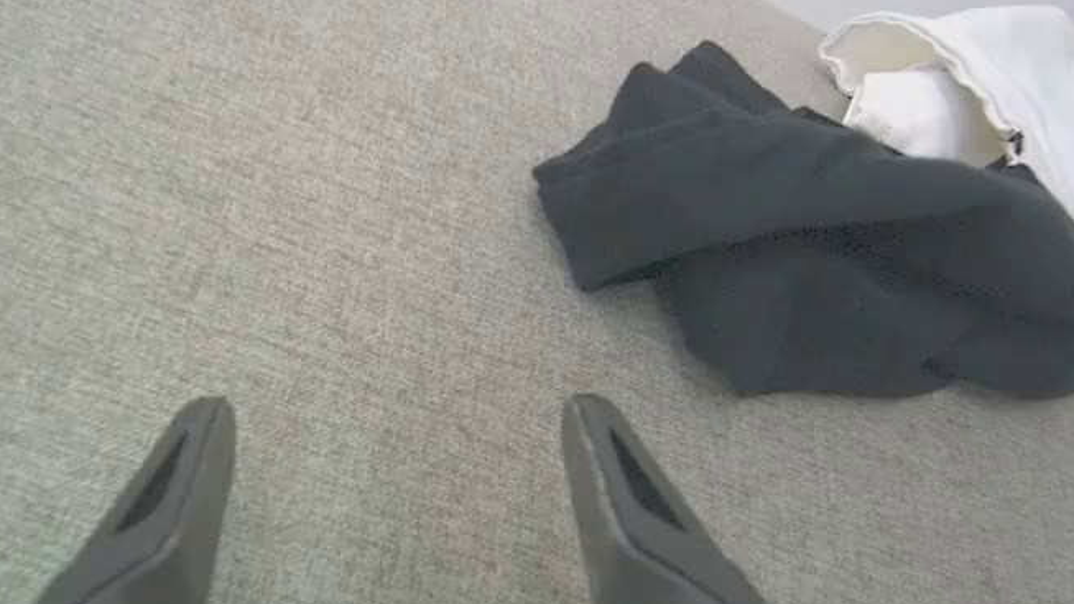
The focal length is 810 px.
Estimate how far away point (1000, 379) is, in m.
0.199
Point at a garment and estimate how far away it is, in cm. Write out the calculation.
Location: (867, 272)
Opposite edges: (803, 389), (897, 154)
Span in the image = sqrt((897 - 803)^2 + (389 - 154)^2) = 253 px
True span: about 5.4 cm
Depth = focal length * true span / span in the image = 810 * 5.4 / 253 = 17.3 cm
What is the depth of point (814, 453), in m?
0.174
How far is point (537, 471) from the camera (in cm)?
14.9
